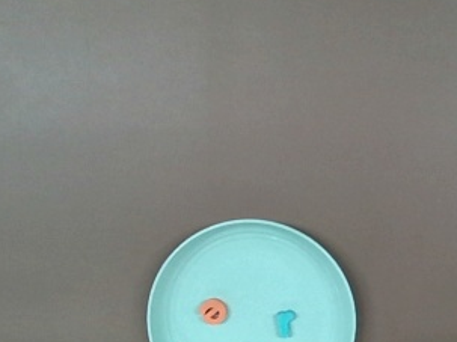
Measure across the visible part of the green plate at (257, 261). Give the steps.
Physical span ≈ 19.9 cm
Opposite edges: (147, 321), (356, 321)
Span in the image = 356 − 147 = 209 px
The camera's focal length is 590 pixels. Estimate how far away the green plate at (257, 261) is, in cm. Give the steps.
Distance = focal length × physical span / span in the image = 590 × 19.9 / 209 = 56.2 cm
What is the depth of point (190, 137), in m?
0.557
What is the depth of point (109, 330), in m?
0.584
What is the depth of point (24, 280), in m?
0.582
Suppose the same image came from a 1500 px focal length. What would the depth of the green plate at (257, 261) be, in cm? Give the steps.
Distance = focal length × physical span / span in the image = 1500 × 19.9 / 209 = 142.8 cm
